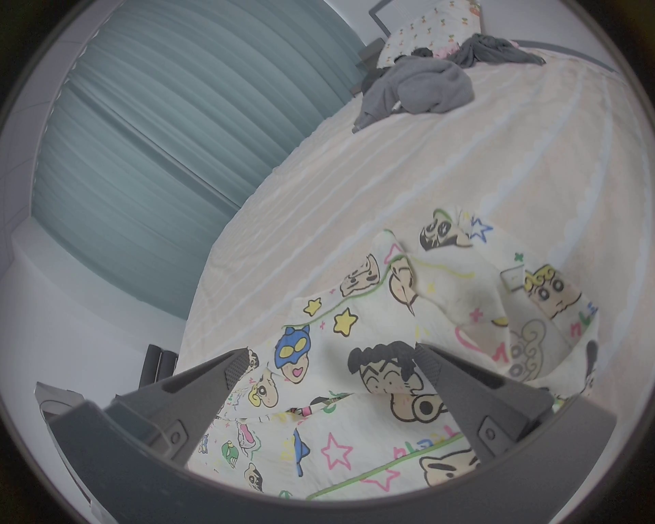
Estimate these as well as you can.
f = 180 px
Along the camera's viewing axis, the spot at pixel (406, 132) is 26.6 cm out.
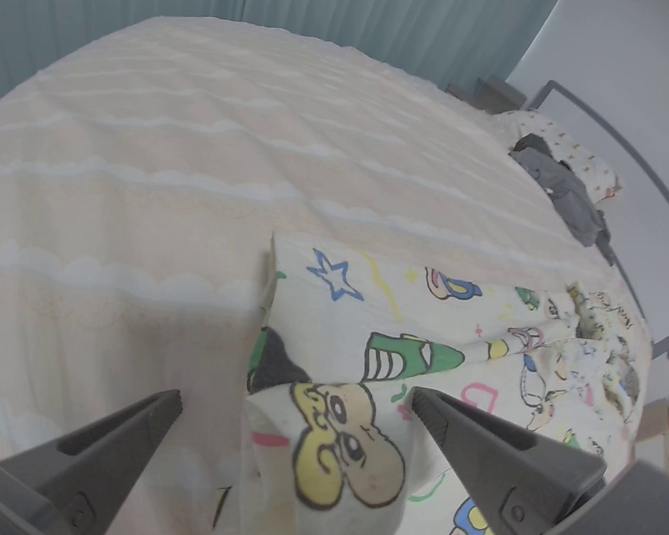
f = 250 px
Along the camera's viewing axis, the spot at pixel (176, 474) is 5.9 cm out.
